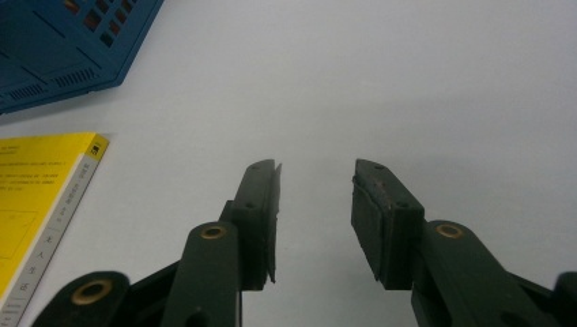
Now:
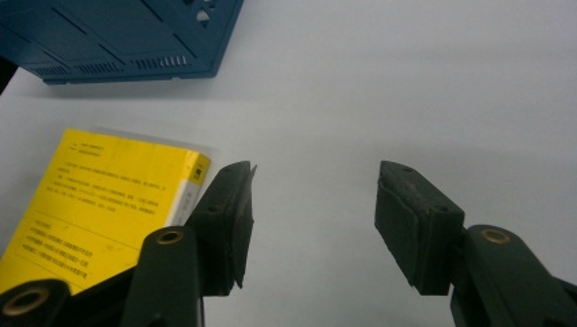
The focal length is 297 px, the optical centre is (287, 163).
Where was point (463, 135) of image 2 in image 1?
[276, 84]
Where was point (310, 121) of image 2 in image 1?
[182, 99]
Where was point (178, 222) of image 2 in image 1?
[74, 187]
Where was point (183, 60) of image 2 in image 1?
[91, 72]
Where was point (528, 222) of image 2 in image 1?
[309, 127]
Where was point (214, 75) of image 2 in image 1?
[120, 83]
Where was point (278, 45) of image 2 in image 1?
[167, 55]
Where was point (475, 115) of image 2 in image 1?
[285, 70]
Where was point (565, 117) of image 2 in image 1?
[334, 60]
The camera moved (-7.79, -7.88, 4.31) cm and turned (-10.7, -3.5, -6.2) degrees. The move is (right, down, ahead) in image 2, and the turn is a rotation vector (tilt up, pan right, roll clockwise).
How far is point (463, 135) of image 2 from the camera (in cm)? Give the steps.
In image 1: (276, 84)
Lens distortion: small
With the camera's turn undone = (276, 84) rotated by (10.7, 3.5, 6.2) degrees = (306, 21)
Shift in x = 306 - 463 = -157 px
Pixels from centre = 306 - 287 = 19 px
Depth = (focal length × move right - pixels from centre × move ahead) / shift = (297 × (-7.79) - 19 × 4.31) / (-157) = (-2313.63 - 81.89) / (-157) = -2395.52 / (-157) = 15.3 cm
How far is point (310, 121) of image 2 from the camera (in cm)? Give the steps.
In image 1: (182, 99)
Lens distortion: small
With the camera's turn undone = (182, 99) rotated by (10.7, 3.5, 6.2) degrees = (207, 29)
Shift in x = 207 - 310 = -103 px
Pixels from centre = 207 - 287 = -80 px
Depth = (focal length × move right - pixels from centre × move ahead) / shift = (297 × (-7.79) - (-80) × 4.31) / (-103) = (-2313.63 - (-344.8)) / (-103) = -1968.83 / (-103) = 19.1 cm
